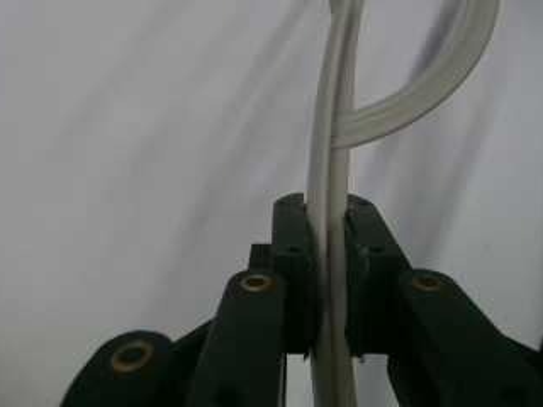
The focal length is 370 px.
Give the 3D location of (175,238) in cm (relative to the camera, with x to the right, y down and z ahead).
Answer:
(-5.3, 1.9, 20.4)

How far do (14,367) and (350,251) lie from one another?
20.1cm

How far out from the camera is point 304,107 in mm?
218

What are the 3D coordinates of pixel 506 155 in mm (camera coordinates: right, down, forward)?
(122, -25, 186)

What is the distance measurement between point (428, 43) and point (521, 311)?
15.8 cm

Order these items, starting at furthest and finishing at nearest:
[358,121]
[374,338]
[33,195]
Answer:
1. [33,195]
2. [358,121]
3. [374,338]

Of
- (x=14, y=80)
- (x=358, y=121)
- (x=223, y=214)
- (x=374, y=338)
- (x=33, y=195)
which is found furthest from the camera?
(x=14, y=80)

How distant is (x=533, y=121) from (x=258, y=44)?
167mm

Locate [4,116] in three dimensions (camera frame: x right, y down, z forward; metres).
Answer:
(-0.184, -0.060, 0.258)

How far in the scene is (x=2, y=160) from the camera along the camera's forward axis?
245mm

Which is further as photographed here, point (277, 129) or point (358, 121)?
point (277, 129)

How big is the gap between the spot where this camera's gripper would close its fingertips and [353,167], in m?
0.096

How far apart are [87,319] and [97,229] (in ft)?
0.163

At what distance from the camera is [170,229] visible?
20.6 cm

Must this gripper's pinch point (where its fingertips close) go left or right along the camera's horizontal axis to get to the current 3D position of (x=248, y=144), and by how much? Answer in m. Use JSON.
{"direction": "left", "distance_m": 0.027}

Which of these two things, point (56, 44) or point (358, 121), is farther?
point (56, 44)

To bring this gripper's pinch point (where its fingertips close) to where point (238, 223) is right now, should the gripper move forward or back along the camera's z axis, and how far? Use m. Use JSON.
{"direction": "forward", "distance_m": 0.087}

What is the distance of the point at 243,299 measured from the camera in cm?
7.0

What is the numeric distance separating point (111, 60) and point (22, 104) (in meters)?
0.068

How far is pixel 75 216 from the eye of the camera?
220 mm

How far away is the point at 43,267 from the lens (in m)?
0.213

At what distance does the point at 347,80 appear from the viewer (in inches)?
4.30

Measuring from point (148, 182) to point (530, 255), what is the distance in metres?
0.204

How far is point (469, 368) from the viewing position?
0.169 feet

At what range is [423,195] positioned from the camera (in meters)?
0.187

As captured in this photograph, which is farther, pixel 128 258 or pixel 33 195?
pixel 33 195

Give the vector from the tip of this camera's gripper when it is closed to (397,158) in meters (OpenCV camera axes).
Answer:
(0.055, -0.032, 0.083)
